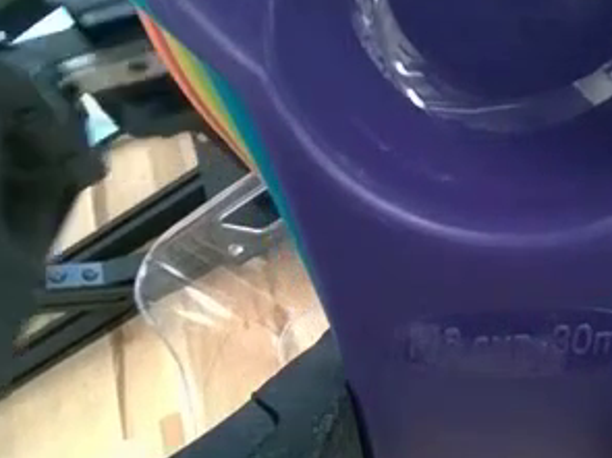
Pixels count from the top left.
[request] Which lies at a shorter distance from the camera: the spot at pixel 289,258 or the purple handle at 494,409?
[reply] The purple handle at 494,409.
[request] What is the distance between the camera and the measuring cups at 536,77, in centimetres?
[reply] Roughly 6.6 centimetres.
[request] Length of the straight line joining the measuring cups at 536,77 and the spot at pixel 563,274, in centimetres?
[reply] Roughly 2.0 centimetres.
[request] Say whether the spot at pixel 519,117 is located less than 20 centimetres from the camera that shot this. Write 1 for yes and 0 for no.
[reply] 1
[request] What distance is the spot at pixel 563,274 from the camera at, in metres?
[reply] Roughly 0.064 metres.
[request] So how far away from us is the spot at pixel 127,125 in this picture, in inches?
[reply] Roughly 8.9 inches.
